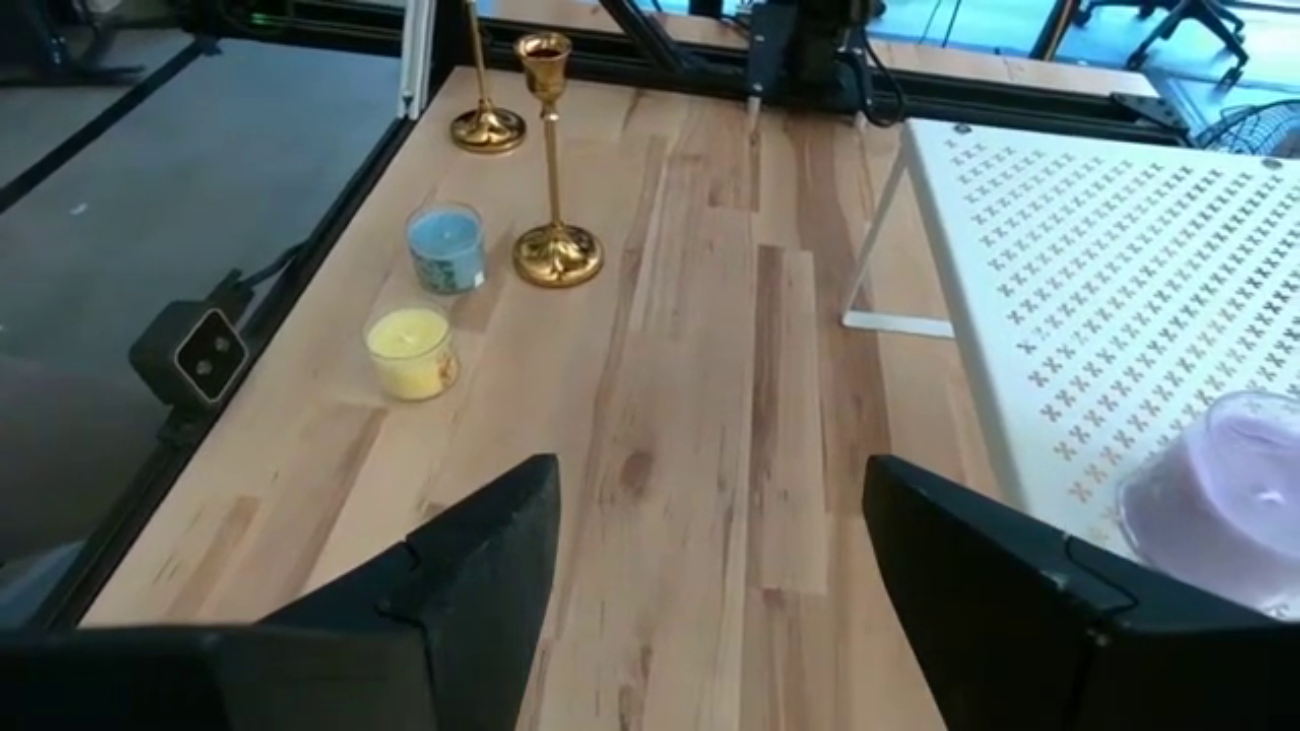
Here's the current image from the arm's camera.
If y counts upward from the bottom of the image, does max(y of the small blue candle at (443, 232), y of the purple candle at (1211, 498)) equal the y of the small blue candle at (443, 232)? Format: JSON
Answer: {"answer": "yes"}
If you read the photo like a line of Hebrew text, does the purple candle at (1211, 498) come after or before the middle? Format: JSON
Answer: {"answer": "before"}
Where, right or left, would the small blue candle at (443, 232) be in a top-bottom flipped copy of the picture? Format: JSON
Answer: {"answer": "left"}
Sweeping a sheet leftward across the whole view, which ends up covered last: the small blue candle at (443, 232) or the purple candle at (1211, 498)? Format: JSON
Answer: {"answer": "the small blue candle"}
